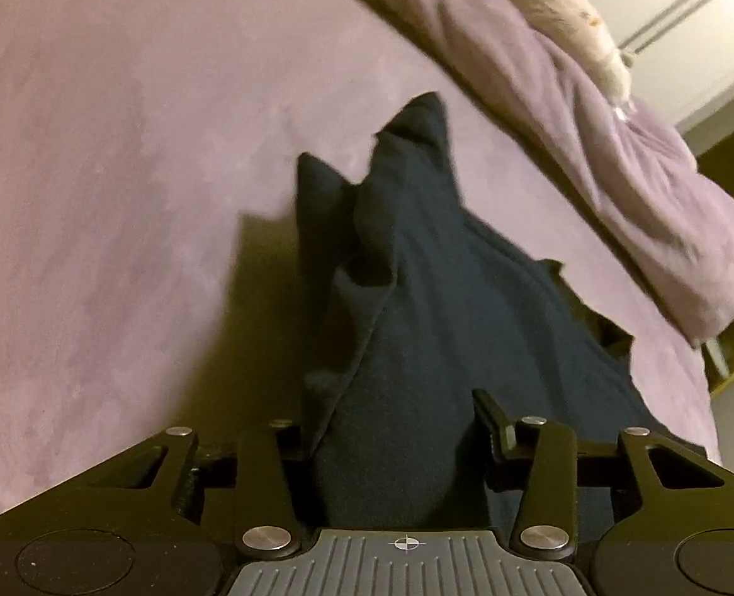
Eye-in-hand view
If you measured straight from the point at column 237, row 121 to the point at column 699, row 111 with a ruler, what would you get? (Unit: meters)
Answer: Approx. 2.26 m
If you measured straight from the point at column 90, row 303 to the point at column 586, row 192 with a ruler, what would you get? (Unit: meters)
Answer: Approx. 0.67 m
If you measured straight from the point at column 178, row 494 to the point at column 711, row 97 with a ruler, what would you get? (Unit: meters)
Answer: Approx. 2.44 m
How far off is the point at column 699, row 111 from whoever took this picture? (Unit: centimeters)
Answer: Approx. 169 cm
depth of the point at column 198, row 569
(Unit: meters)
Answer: Approx. 0.05 m
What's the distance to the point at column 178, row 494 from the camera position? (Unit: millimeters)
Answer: Approx. 73 mm
